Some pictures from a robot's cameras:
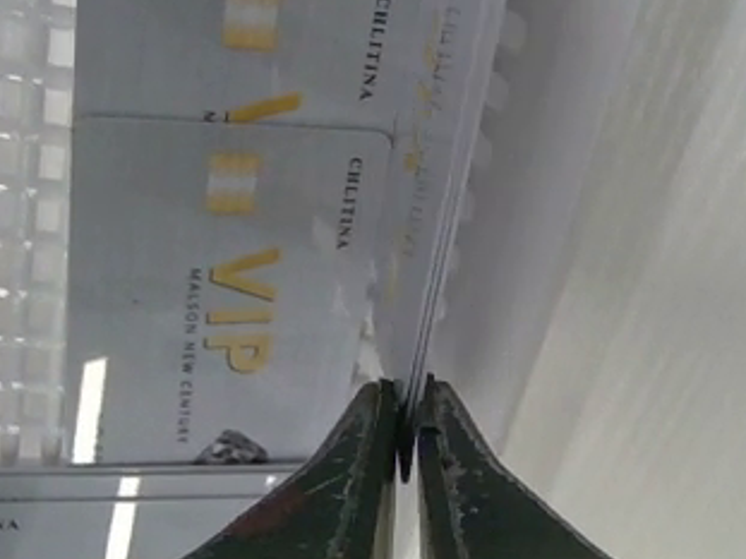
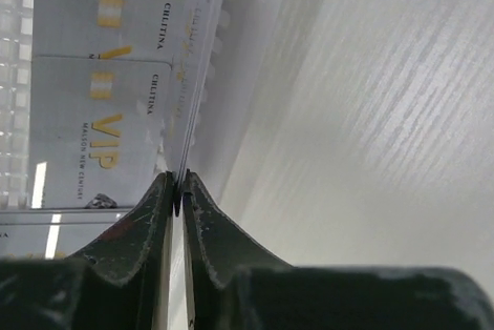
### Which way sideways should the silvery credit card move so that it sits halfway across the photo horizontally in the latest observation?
right

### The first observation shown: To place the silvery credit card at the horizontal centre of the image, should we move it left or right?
right

